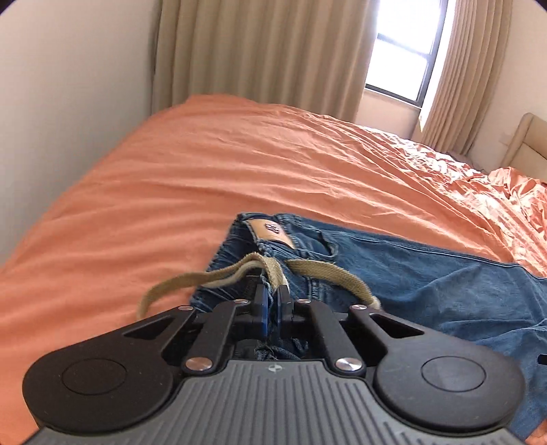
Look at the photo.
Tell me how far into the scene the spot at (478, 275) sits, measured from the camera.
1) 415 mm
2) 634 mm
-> 1
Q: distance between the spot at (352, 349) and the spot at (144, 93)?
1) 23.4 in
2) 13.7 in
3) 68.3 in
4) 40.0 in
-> 3
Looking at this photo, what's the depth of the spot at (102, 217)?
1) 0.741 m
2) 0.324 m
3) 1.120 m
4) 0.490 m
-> 2
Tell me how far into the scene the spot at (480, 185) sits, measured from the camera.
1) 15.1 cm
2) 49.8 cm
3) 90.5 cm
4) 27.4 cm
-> 3
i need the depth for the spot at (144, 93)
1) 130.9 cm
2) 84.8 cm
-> 1
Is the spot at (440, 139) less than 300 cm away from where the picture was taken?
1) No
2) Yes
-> 2
